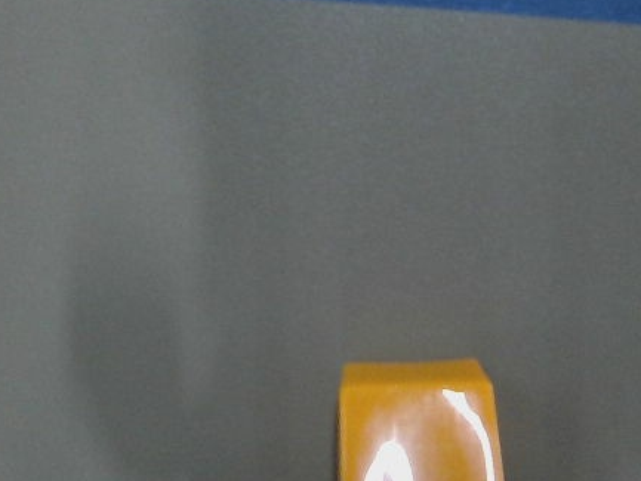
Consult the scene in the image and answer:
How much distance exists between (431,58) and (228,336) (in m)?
0.079

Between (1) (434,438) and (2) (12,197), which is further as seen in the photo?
(2) (12,197)

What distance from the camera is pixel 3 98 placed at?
0.525ft

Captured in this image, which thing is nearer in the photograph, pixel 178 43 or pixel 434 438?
pixel 434 438

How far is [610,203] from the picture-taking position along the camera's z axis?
152mm

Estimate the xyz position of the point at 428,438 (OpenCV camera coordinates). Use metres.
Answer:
(0.021, 0.038, 0.134)

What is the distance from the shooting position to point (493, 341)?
0.513 ft

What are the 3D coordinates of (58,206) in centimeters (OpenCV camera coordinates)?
(-6.0, -0.8, 16.1)

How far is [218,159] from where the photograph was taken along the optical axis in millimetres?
158

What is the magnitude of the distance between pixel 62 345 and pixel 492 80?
0.116m

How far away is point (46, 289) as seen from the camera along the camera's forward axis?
16.3cm

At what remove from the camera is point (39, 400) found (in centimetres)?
16.5

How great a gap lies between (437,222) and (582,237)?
0.109ft

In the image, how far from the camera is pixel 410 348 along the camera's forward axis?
0.158 m

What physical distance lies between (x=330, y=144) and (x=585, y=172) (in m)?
0.058

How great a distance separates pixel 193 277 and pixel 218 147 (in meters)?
0.030

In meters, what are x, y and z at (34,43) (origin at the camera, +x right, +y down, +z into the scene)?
(-0.065, -0.045, 0.159)

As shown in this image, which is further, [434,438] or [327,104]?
[327,104]

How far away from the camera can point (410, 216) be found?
15.5 centimetres

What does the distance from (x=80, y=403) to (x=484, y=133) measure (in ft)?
0.367

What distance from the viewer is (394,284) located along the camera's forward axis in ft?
0.515
